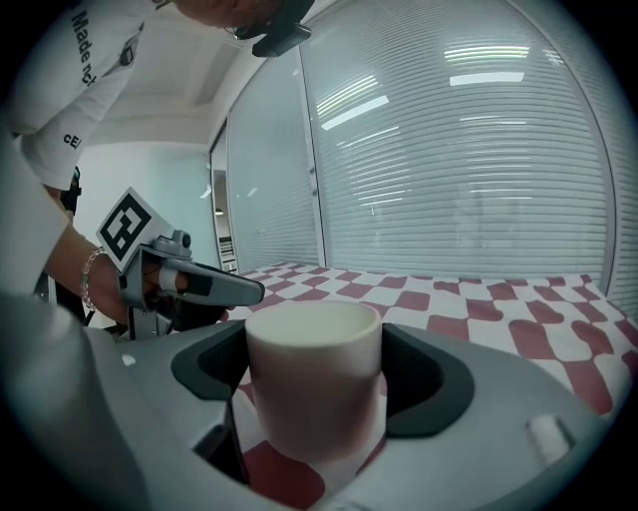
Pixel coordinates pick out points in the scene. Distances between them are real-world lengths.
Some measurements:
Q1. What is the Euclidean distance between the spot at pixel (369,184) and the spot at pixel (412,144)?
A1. approx. 0.200 metres

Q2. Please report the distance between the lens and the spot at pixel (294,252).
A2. approx. 0.847 metres

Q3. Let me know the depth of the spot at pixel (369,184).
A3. approx. 0.504 metres

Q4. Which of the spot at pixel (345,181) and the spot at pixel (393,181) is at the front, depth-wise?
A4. the spot at pixel (393,181)

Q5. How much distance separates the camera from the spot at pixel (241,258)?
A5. approx. 1.439 metres

